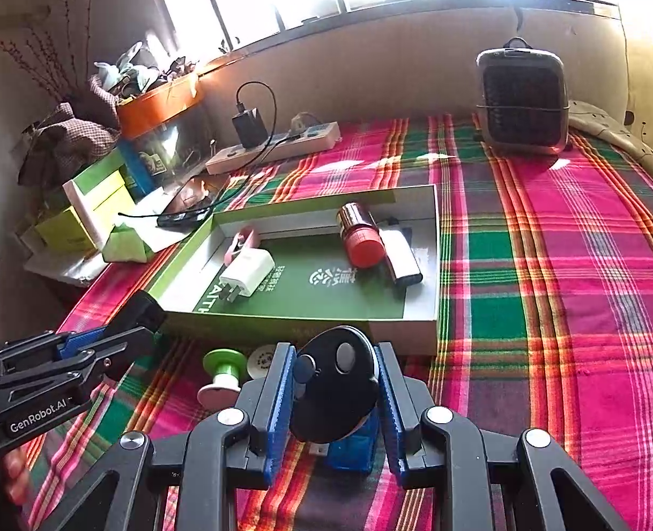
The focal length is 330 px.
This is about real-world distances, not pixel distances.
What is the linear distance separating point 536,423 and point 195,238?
0.335 m

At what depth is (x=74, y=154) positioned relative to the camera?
0.494 m

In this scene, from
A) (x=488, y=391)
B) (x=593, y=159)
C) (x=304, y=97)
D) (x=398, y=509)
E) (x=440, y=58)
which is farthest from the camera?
(x=304, y=97)

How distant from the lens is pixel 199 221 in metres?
0.417

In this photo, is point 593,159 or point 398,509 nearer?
point 398,509

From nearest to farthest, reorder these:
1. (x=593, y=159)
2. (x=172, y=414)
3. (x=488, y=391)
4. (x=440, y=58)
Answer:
(x=488, y=391), (x=172, y=414), (x=593, y=159), (x=440, y=58)

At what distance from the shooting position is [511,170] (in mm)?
322

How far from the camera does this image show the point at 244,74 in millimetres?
631

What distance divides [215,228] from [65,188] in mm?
365

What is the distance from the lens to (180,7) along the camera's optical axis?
56.4 cm

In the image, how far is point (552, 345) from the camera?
0.163 meters

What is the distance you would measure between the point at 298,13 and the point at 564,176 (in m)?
0.571

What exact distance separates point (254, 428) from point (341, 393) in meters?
0.038

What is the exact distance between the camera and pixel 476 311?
0.664 ft

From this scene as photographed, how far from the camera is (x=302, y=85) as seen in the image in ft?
1.989

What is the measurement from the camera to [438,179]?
345mm

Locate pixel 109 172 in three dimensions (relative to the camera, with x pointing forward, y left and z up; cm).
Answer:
(56.4, 45.7, 19.6)

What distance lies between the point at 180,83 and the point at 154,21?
23.3 centimetres

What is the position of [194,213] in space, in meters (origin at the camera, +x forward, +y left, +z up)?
(0.434, 0.185, 0.074)

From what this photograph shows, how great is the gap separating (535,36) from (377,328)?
0.566 metres

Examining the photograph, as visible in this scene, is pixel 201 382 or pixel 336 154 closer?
pixel 201 382

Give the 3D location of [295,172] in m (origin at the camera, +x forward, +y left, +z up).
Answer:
(0.463, 0.045, 0.134)

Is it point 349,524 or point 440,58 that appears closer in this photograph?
point 349,524
